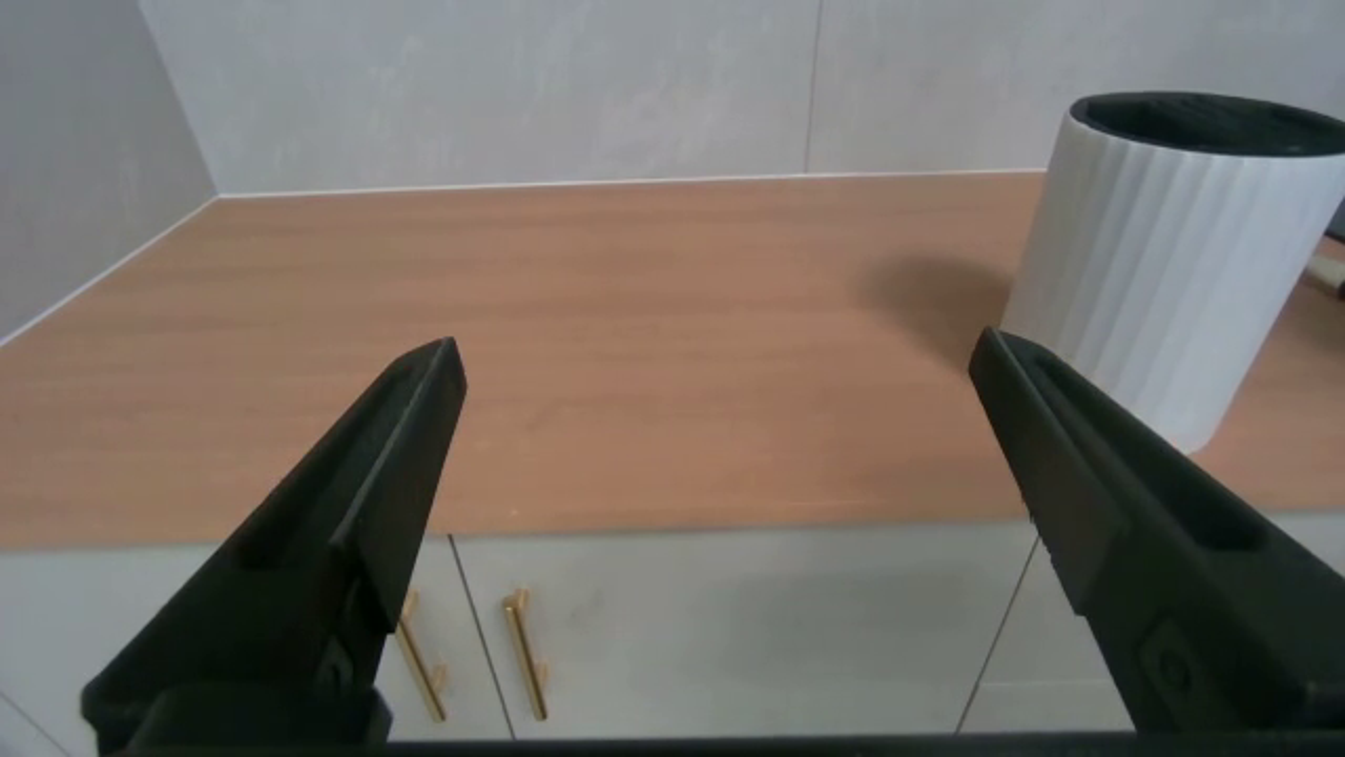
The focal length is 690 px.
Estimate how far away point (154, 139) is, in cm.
76.9
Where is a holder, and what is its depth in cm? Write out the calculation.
Pixel: (1180, 253)
Edge pixels: (1049, 170), (1287, 300)
Span in pixels = √((1287 − 1049)² + (300 − 170)²) = 271 px
Physical span ≈ 15.0 cm
Distance = focal length × physical span ÷ span in pixels = 690 × 15.0 ÷ 271 = 38.2 cm
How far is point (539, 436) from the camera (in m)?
0.471
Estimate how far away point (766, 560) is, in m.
0.452
